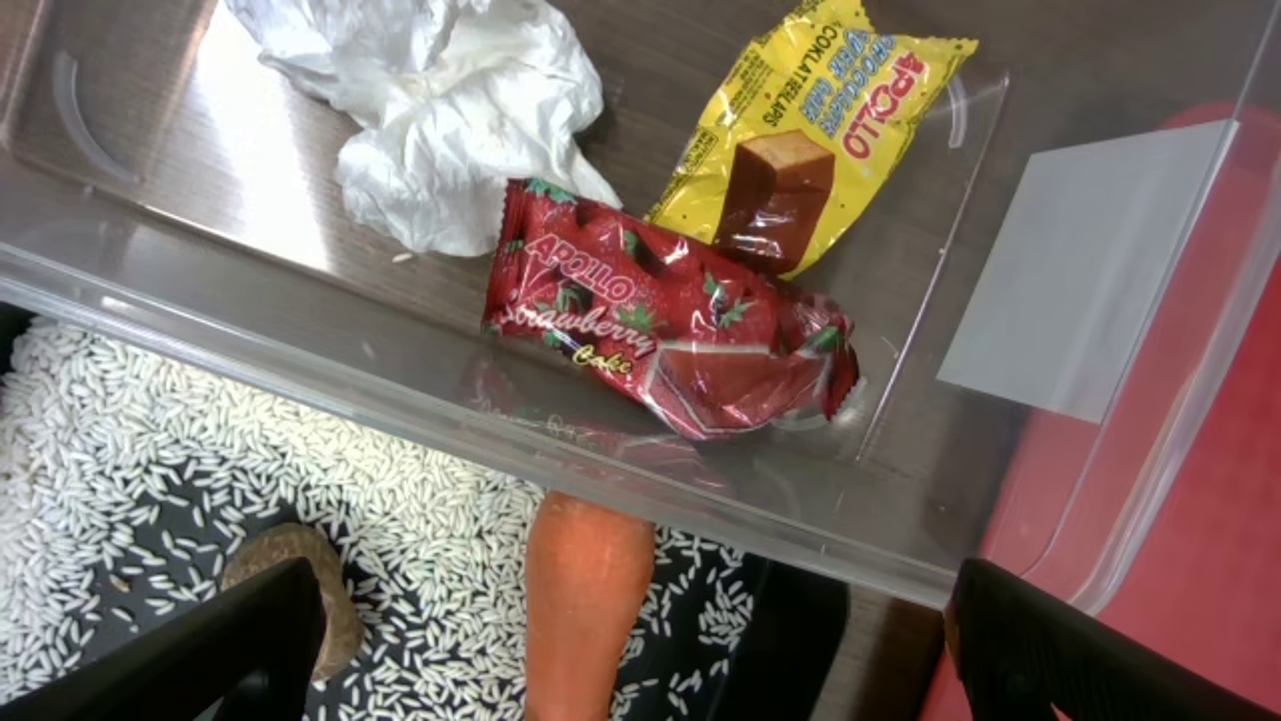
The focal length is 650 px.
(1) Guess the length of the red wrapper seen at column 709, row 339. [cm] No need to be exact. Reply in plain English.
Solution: Tip to tip, the red wrapper seen at column 709, row 339 measures about 11cm.
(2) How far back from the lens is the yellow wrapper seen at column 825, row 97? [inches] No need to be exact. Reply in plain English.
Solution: The depth of the yellow wrapper seen at column 825, row 97 is 7in.
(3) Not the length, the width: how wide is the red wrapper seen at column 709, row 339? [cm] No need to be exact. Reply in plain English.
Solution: In reality, the red wrapper seen at column 709, row 339 is 5cm wide.
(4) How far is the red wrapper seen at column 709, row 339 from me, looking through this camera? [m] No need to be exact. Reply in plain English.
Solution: From where the picture was taken, the red wrapper seen at column 709, row 339 is about 0.19m away.
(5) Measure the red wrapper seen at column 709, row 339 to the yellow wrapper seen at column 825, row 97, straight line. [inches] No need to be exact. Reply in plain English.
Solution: The yellow wrapper seen at column 825, row 97 lies at a distance from the red wrapper seen at column 709, row 339 of about 3in.
